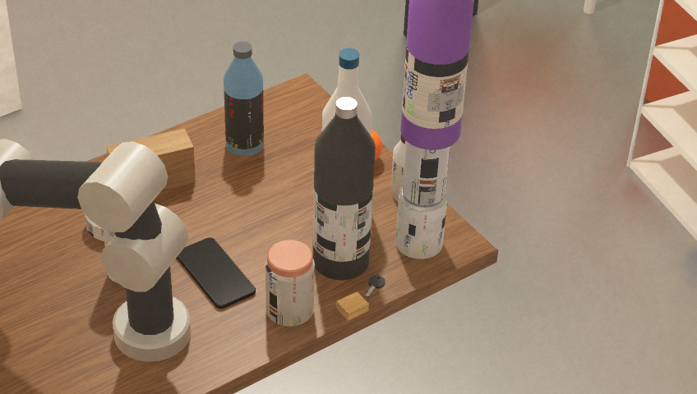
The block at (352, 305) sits 2.25 m from the camera.
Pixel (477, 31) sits 3.90 m from the camera.
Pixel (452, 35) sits 2.05 m from the camera.
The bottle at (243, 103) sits 2.44 m from the camera.
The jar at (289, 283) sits 2.17 m from the camera.
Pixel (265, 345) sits 2.21 m from the camera.
